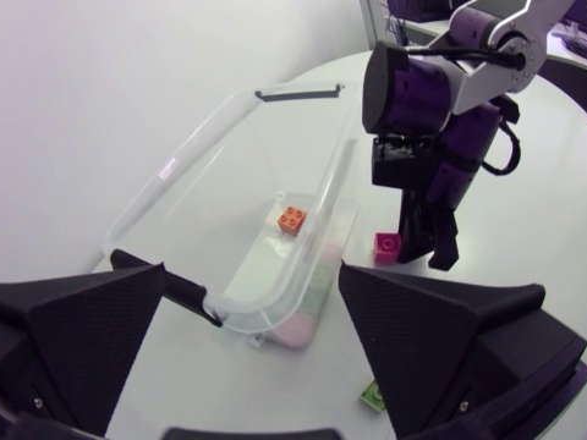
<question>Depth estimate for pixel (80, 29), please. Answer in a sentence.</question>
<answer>It's 292 mm away.</answer>
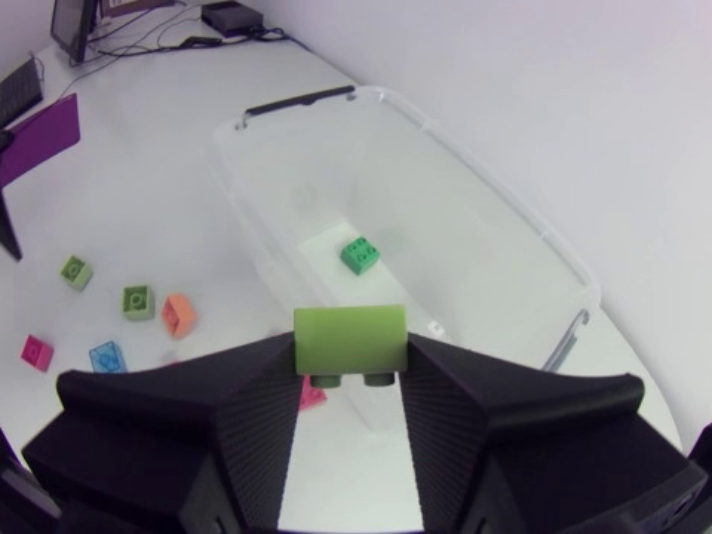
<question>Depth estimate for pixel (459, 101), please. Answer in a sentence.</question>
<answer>It's 500 mm away.</answer>
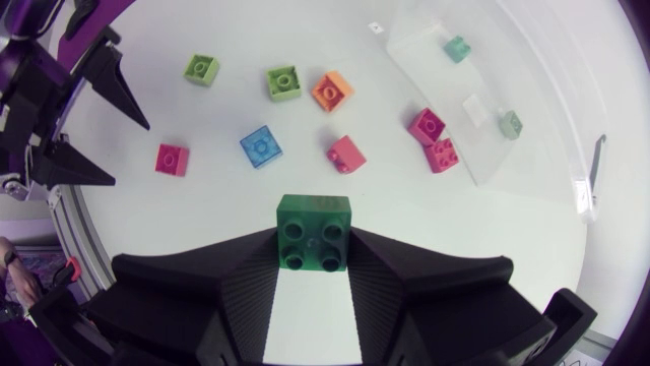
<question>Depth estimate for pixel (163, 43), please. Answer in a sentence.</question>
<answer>It's 245 mm away.</answer>
